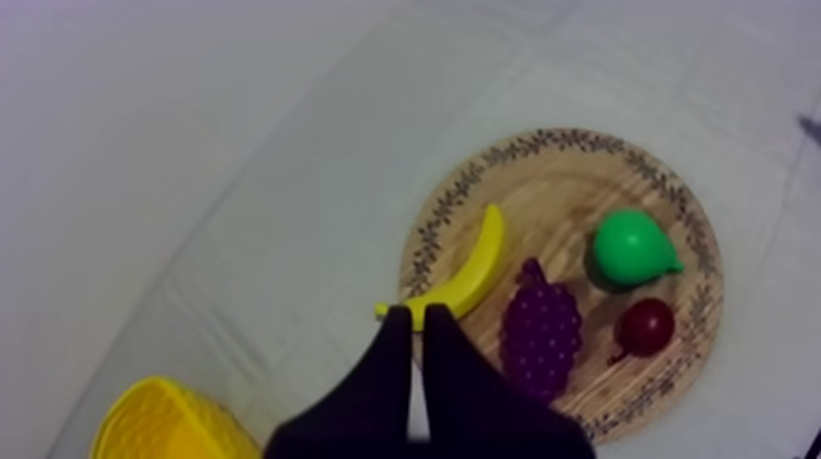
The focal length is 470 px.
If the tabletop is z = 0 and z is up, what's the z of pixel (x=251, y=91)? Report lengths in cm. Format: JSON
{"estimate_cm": 7.6}
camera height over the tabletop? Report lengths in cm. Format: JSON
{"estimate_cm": 45.6}
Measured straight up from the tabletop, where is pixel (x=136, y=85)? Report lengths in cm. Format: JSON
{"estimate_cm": 19.8}
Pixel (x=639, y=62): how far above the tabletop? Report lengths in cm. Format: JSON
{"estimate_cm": 0.0}
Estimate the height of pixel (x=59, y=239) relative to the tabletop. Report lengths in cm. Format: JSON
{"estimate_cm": 15.9}
